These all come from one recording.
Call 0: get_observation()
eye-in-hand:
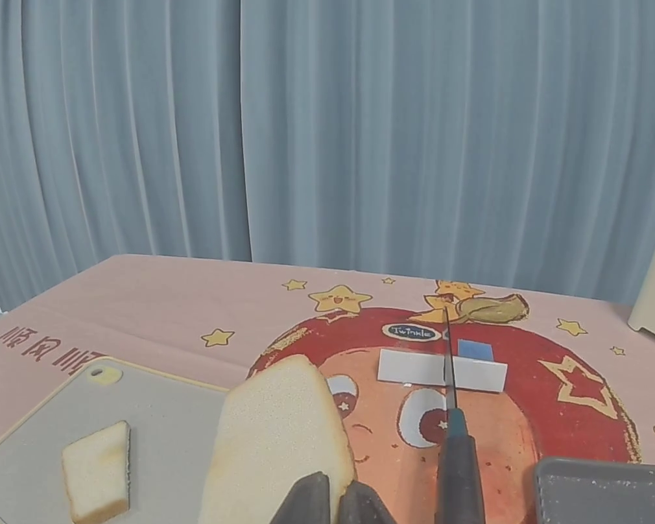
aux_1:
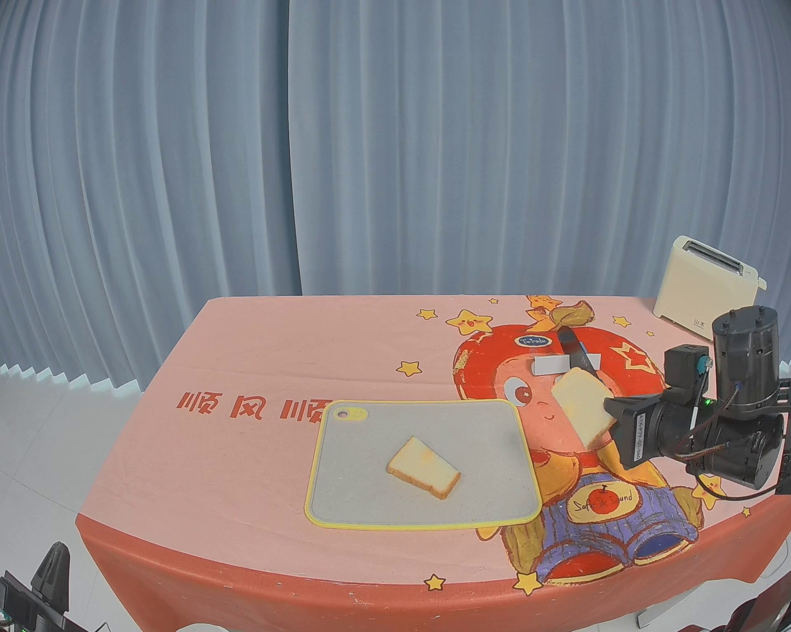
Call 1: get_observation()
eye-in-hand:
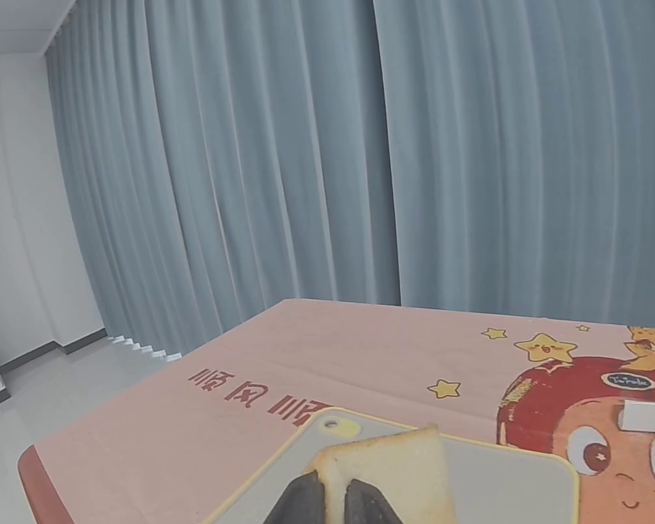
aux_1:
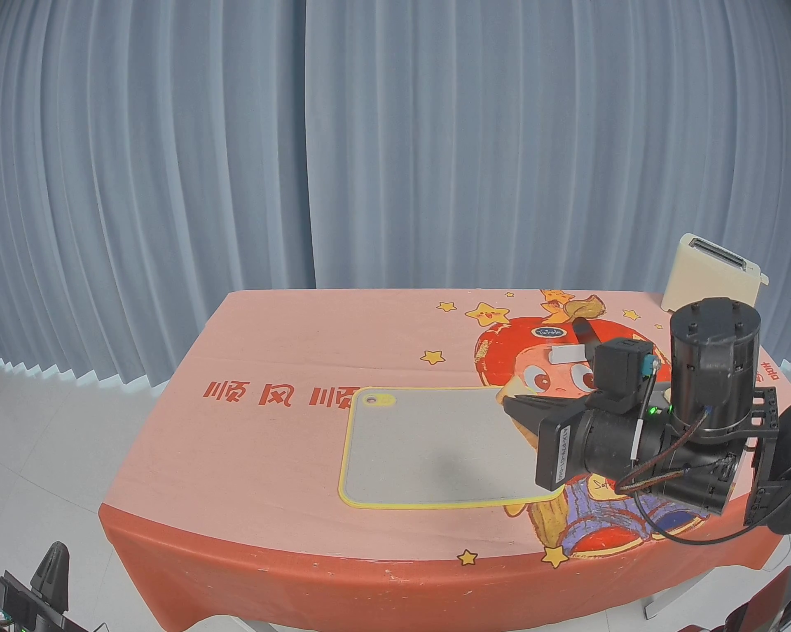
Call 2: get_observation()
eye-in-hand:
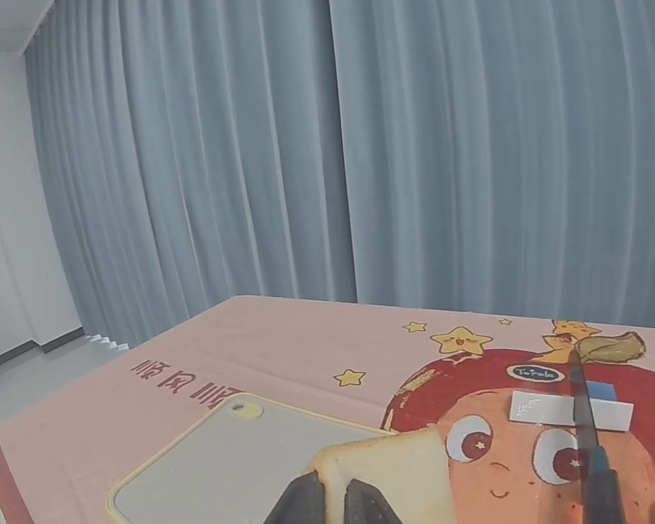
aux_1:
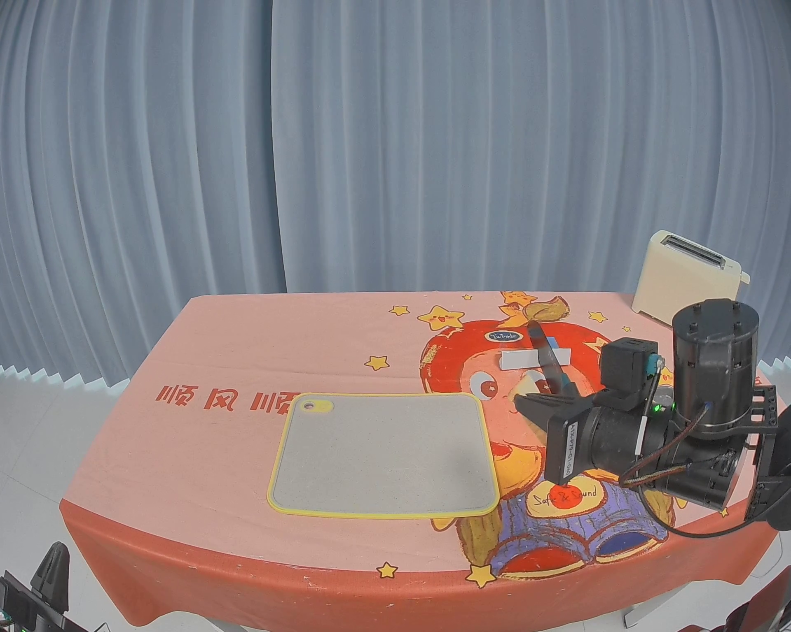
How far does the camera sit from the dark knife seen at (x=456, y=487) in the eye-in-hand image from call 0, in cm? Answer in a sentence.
It's about 12.8 cm away.
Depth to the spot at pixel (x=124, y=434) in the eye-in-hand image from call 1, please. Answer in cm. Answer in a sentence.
That's 33.6 cm.
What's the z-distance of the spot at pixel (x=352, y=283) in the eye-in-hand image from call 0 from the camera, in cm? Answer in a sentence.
The camera is 49.5 cm from the spot at pixel (x=352, y=283) in the eye-in-hand image from call 0.
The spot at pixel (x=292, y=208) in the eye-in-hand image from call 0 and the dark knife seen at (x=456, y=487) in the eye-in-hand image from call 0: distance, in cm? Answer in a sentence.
I get 99.2 cm.
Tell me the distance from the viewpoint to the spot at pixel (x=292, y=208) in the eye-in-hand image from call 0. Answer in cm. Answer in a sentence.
The camera is 106.7 cm from the spot at pixel (x=292, y=208) in the eye-in-hand image from call 0.
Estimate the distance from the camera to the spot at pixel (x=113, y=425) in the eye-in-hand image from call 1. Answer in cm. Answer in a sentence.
That's 35.6 cm.
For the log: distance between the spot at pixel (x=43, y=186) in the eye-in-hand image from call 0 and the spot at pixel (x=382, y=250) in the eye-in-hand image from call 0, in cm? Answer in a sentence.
They're about 161.6 cm apart.
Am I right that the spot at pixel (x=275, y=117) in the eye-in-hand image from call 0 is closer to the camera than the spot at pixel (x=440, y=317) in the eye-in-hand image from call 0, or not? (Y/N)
N
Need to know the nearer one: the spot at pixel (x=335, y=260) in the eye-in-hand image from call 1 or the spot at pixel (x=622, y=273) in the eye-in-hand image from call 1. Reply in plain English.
Looks like the spot at pixel (x=622, y=273) in the eye-in-hand image from call 1.
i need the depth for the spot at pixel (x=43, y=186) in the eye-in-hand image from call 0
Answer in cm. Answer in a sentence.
I'd say 135.5 cm.
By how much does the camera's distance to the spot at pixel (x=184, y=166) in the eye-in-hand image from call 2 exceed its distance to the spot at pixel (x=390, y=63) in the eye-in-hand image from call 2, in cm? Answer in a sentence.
The spot at pixel (x=184, y=166) in the eye-in-hand image from call 2 is farther by 54.4 cm.
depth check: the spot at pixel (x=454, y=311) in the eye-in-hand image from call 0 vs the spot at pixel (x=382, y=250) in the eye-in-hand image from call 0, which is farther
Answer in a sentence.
My answer is the spot at pixel (x=382, y=250) in the eye-in-hand image from call 0.
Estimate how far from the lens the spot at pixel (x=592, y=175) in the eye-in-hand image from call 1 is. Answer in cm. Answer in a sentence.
It's 73.8 cm away.
